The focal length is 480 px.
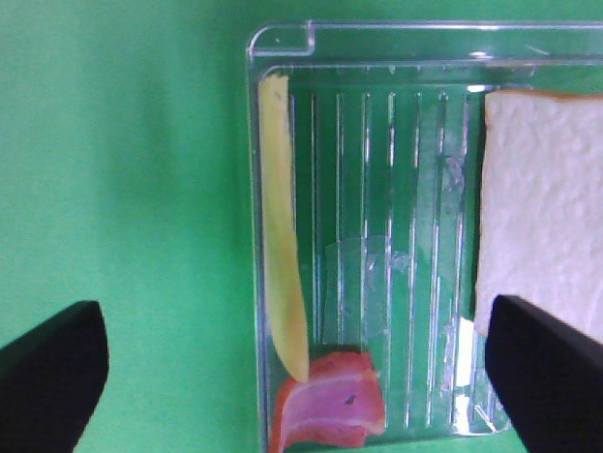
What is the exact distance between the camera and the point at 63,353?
100 mm

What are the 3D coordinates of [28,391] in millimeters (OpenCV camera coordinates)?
(-49, 30, 88)

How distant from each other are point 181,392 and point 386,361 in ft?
0.316

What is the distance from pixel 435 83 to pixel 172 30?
110mm

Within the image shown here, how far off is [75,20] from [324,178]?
4.56 inches

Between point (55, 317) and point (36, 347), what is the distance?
1.4cm

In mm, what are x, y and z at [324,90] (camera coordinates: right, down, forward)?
(10, -57, 198)

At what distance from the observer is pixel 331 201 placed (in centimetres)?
21.0

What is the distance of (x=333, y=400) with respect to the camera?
0.229m

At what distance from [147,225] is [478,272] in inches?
5.83

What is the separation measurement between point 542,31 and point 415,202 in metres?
0.083

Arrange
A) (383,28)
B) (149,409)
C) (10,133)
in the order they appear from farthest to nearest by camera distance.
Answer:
(149,409) > (10,133) > (383,28)

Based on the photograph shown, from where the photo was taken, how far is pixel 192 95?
0.193m

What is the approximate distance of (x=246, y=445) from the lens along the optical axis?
0.766 ft

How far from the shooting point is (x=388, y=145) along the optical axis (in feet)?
0.681

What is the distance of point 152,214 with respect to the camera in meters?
0.202

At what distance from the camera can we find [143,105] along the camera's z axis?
0.628ft

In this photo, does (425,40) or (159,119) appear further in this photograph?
(159,119)

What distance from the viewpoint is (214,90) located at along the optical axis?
0.193m

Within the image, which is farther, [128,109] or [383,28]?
[128,109]

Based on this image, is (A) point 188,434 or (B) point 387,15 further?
(A) point 188,434

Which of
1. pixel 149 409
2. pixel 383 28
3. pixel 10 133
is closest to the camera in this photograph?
pixel 383 28

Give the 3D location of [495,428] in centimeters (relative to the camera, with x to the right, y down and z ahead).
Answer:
(9.8, 10.2, 25.0)
